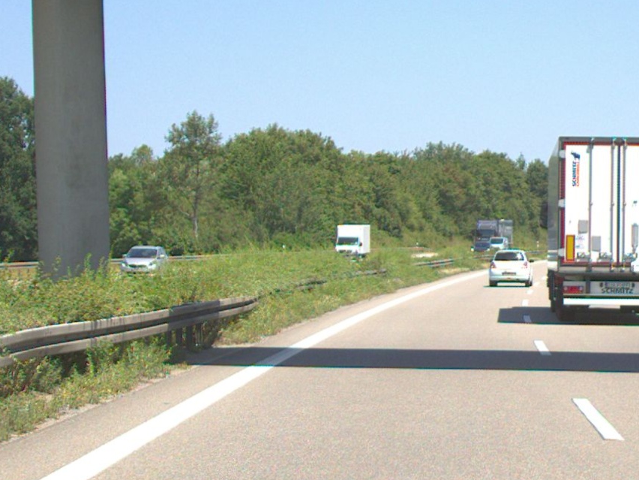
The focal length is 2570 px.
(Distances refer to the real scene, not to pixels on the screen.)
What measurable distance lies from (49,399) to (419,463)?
6973 mm

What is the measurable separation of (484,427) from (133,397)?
4.98m

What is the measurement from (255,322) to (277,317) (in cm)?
353

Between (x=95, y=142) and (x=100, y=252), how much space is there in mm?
1536

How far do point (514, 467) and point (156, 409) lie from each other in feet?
23.7

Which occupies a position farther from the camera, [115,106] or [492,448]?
[115,106]

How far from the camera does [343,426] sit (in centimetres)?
2227

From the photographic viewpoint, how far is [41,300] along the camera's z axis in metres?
25.5

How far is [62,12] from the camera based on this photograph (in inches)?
1428

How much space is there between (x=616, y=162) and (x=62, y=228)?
66.8 ft

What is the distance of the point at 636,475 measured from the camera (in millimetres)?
17580

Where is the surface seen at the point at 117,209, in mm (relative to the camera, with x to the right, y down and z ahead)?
(-2827, -421, 36212)

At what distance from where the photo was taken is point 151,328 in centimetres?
3086

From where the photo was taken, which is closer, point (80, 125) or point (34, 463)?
point (34, 463)

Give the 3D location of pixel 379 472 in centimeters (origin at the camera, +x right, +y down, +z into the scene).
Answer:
(41, 158, 1760)

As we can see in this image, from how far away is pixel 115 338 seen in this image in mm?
28083

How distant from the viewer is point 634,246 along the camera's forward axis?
5405 cm

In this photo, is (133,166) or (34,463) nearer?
(34,463)

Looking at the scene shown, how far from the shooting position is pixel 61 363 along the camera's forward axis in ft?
84.6

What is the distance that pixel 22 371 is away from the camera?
23.8 meters

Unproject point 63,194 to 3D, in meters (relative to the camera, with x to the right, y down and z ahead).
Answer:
(-3.59, -0.64, 36.29)

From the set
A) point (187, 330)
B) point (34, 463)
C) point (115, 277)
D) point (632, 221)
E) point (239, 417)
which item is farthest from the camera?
point (632, 221)

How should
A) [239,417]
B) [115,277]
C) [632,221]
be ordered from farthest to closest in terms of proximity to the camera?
1. [632,221]
2. [115,277]
3. [239,417]
